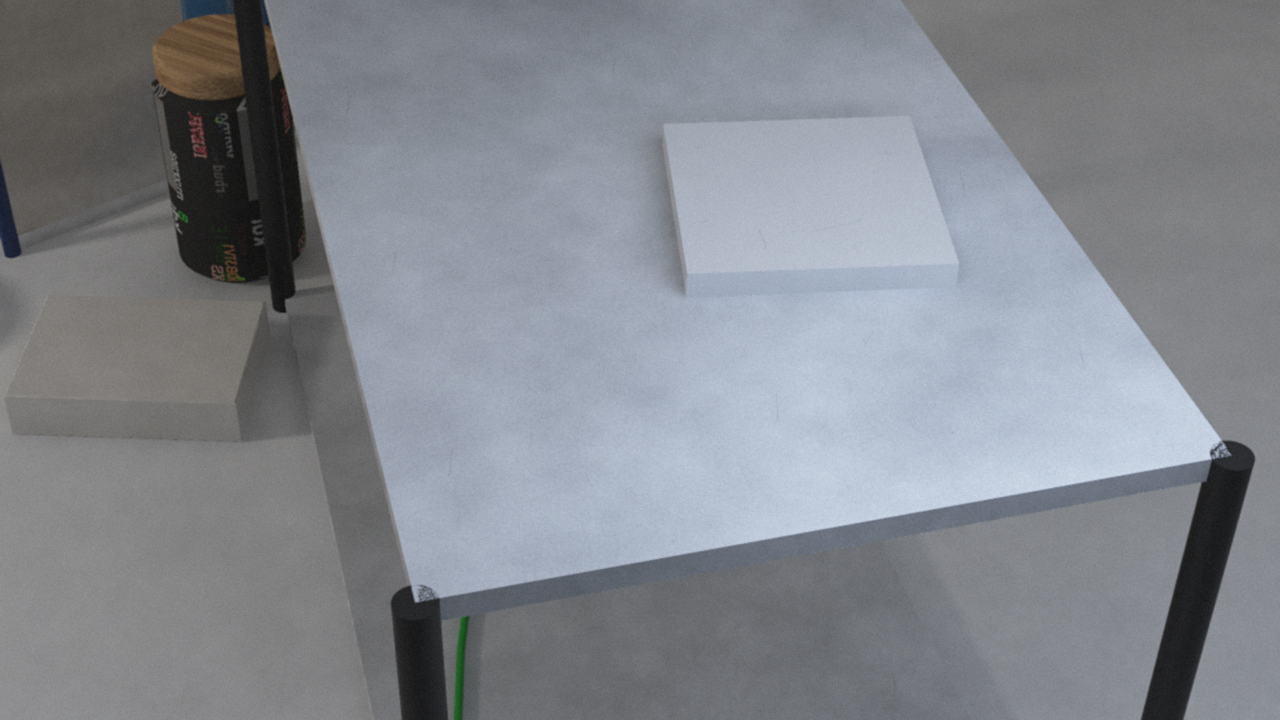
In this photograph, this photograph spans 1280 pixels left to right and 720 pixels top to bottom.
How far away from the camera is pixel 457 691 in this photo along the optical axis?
844mm

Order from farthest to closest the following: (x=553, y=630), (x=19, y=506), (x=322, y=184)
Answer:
(x=19, y=506), (x=553, y=630), (x=322, y=184)

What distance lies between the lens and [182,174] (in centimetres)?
103.5

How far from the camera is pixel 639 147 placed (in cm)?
70.8

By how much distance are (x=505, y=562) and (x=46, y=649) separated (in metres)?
0.399

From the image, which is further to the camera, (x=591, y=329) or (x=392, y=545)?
(x=392, y=545)

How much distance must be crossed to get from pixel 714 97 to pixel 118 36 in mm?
638

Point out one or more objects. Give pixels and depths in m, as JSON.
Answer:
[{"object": "tile", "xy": [805, 207], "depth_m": 0.665}]

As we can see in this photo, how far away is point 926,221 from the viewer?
2.164 feet

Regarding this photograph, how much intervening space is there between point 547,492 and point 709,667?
0.309m

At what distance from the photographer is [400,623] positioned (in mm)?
535

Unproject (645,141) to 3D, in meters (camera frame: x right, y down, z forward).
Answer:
(0.002, -0.077, 0.711)

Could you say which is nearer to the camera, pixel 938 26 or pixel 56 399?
pixel 56 399

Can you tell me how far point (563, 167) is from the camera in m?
0.698

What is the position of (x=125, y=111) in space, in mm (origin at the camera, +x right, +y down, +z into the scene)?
(-302, -146, 1190)

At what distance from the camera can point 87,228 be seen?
111.5cm

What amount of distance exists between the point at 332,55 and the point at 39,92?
1.690 feet

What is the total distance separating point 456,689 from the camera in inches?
33.27
